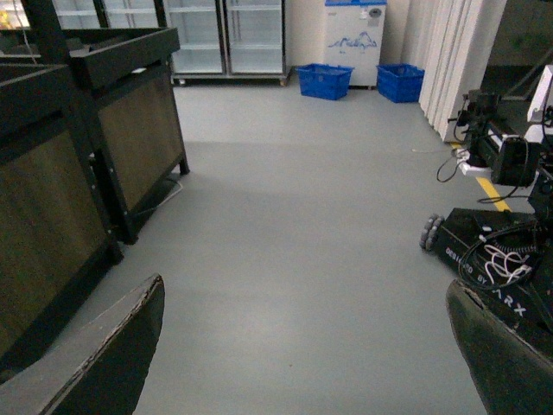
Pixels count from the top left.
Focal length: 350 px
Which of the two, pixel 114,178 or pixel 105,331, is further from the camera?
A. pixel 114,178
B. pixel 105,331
A

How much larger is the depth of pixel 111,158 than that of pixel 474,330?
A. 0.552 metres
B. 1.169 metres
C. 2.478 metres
B

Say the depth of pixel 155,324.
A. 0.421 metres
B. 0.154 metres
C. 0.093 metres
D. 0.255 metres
C

